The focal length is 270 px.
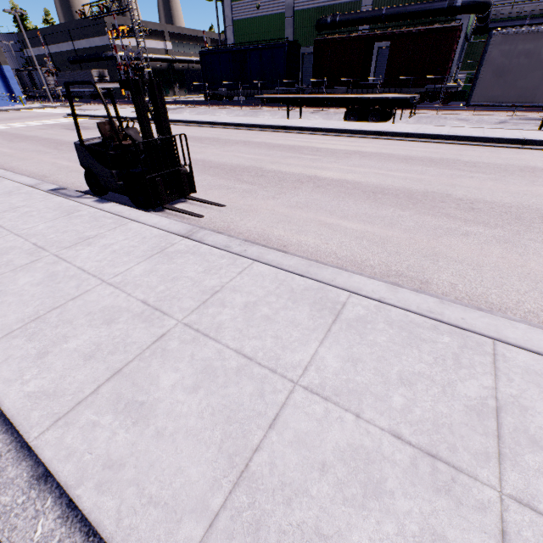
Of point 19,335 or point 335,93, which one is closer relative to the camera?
point 19,335

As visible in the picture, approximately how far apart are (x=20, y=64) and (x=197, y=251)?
92.8m

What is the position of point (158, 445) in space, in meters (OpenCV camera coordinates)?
(-0.71, 1.09, 1.71)

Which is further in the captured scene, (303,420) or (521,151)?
(521,151)

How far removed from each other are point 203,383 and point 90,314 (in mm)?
1499

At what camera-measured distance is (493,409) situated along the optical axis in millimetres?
1846

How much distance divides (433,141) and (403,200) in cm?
737

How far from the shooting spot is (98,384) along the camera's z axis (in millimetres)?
2059

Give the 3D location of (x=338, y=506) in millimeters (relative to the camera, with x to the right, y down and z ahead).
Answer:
(358, 1245, 1441)

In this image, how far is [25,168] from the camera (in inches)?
349

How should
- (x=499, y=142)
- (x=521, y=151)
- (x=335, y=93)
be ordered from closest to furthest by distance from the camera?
(x=521, y=151) < (x=499, y=142) < (x=335, y=93)

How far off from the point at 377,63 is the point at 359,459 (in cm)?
3436

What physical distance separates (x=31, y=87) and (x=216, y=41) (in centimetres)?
3749

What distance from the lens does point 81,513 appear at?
155 cm

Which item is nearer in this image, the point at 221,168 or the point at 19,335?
the point at 19,335

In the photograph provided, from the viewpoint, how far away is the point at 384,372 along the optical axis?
2.10m

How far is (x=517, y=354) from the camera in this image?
2.21 m

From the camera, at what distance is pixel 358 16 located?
24203 mm

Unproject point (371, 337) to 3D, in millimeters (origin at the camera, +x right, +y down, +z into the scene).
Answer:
(876, 578, 2387)

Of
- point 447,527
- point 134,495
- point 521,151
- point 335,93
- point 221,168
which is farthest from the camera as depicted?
point 335,93

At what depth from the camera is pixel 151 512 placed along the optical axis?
1.43m

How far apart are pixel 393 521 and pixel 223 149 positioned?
450 inches

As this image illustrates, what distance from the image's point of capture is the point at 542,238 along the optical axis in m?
4.31
